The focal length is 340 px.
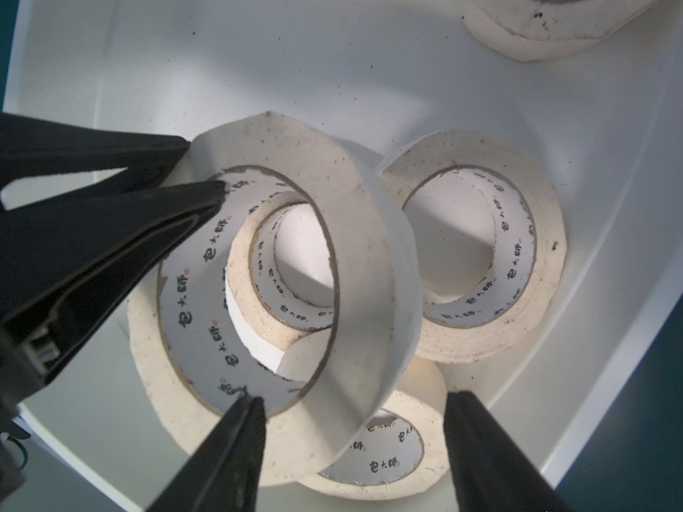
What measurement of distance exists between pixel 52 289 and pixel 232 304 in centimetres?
15.7

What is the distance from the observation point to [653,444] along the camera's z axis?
0.768 ft

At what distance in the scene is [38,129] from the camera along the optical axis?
103 millimetres

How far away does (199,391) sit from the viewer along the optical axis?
142 millimetres

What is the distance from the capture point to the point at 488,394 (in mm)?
212

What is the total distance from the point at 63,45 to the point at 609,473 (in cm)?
44.2

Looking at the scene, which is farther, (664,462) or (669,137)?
(664,462)

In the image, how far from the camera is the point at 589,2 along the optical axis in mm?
164

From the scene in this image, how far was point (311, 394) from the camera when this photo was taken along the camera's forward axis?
0.377ft

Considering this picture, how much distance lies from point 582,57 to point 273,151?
0.666 feet

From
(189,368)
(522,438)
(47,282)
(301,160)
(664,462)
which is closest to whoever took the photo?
(47,282)

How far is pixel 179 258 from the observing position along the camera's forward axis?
15.0 centimetres

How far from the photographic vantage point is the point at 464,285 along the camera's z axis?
9.39 inches

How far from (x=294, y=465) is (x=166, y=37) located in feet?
0.916

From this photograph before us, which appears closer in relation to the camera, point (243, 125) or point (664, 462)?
point (243, 125)

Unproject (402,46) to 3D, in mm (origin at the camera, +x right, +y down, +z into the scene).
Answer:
(40, -129, 218)

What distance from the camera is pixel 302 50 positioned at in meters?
0.232

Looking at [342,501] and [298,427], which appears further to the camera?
[342,501]

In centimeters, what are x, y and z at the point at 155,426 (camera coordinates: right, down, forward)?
(-13.0, 11.1, 25.1)

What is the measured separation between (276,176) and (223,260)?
0.073m

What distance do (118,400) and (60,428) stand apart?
3.5 cm

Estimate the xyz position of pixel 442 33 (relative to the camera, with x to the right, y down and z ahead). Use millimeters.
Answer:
(65, -133, 211)

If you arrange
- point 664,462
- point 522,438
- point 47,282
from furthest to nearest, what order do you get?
point 664,462 > point 522,438 > point 47,282
